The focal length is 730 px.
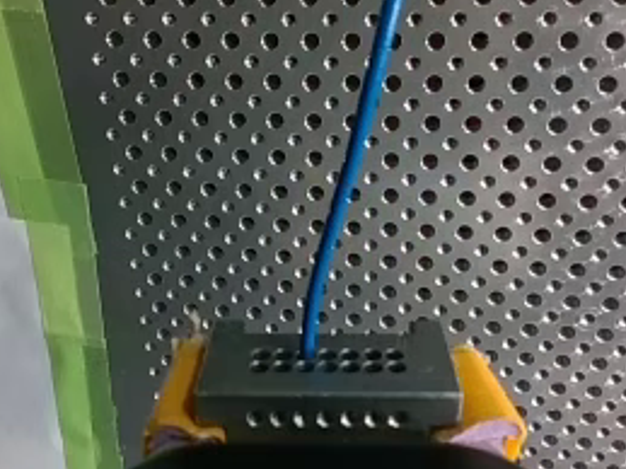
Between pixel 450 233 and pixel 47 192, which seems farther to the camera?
pixel 47 192

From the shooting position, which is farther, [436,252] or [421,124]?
[436,252]

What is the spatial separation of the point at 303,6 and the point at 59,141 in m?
0.156

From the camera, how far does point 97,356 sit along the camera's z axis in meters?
0.472

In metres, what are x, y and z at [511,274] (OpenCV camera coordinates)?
(0.109, 0.022, 0.398)

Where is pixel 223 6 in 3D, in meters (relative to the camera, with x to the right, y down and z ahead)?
(-0.043, -0.110, 0.357)

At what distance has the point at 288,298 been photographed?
42.8cm

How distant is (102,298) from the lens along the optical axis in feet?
1.473

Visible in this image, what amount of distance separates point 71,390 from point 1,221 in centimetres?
12.7

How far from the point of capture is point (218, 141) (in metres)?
0.391

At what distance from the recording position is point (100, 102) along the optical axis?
39.0cm

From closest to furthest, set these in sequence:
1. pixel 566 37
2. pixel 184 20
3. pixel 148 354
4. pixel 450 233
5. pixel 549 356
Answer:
1. pixel 566 37
2. pixel 184 20
3. pixel 450 233
4. pixel 549 356
5. pixel 148 354

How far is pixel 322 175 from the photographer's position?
38.9 centimetres

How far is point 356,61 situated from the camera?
359 millimetres

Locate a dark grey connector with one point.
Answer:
(327, 375)

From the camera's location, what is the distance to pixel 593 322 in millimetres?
404

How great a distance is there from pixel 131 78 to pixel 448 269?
198 mm

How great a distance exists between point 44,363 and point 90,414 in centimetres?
4.7
